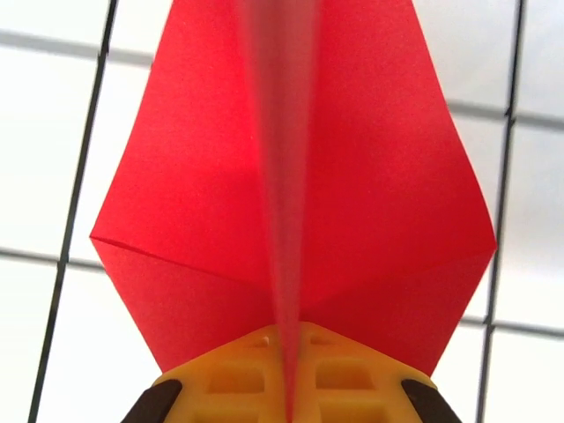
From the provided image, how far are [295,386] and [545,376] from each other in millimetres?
162

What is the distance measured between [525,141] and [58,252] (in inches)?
8.99

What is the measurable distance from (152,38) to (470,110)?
0.520 feet

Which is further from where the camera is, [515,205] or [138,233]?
[515,205]

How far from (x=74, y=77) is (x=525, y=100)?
22.0 centimetres

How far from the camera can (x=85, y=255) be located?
159 mm

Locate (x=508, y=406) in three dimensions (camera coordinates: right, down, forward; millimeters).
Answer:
(105, 88, 159)

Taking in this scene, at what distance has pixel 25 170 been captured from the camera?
161 mm

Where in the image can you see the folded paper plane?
(370, 203)

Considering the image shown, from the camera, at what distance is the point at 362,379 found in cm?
6.9

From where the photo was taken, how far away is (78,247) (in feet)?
0.522

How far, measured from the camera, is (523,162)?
0.167 meters

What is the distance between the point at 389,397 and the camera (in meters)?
0.058

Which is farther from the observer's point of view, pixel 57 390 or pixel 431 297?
pixel 57 390

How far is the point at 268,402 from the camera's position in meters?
0.057

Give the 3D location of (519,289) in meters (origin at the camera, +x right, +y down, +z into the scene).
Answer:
(0.113, 0.035, 0.163)

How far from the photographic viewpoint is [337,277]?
0.088 meters

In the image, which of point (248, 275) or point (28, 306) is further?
point (28, 306)
